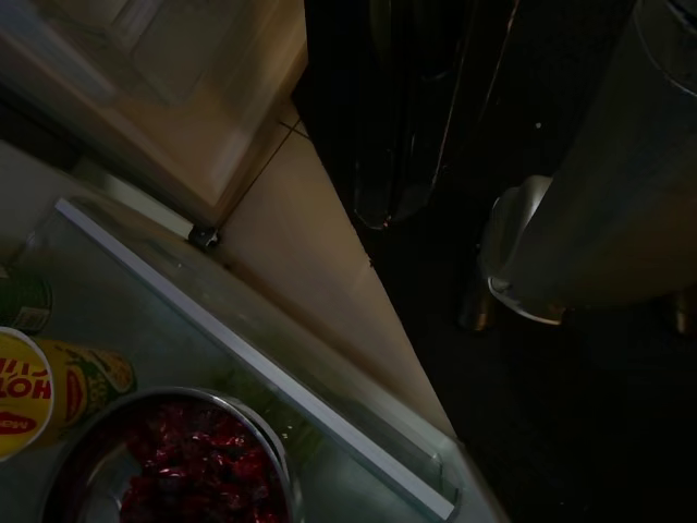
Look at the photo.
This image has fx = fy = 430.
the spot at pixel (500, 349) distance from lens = 64.8 cm
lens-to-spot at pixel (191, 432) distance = 30.7 cm
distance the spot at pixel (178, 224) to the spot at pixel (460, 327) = 50.2 cm
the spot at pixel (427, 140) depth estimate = 7.4 cm
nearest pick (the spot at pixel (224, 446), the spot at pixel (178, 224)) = The spot at pixel (224, 446)
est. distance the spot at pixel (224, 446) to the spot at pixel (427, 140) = 29.3 cm
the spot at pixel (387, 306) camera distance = 68.7 cm
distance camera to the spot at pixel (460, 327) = 66.9 cm
